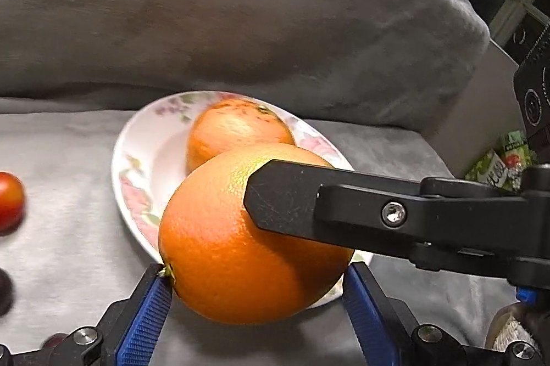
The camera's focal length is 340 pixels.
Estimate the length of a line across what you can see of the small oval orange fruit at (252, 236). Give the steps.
True size ≈ 6.0 cm
Endpoints: (229, 151), (275, 320)
Size in pixels = √((275 − 229)² + (320 − 151)²) = 175 px
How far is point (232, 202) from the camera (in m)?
0.104
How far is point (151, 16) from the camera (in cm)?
19.8
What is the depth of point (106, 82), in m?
0.234
